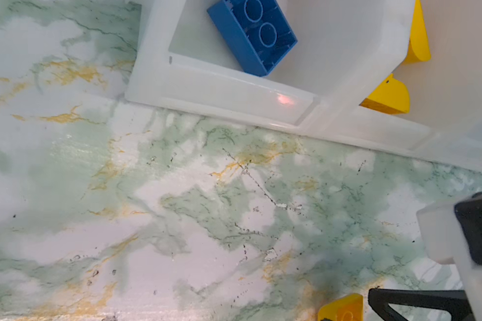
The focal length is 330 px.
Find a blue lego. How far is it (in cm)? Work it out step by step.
Pixel: (248, 17)
Opposite edges: (226, 42), (280, 9)
Size in the image = sqrt((280 - 226)^2 + (42 - 9)^2) = 63 px
Actual size ≈ 3.8 cm
Distance = focal length * actual size / size in the image = 330 * 3.8 / 63 = 19.9 cm
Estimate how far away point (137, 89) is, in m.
0.157
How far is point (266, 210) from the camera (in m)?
0.244
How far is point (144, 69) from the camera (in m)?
0.148
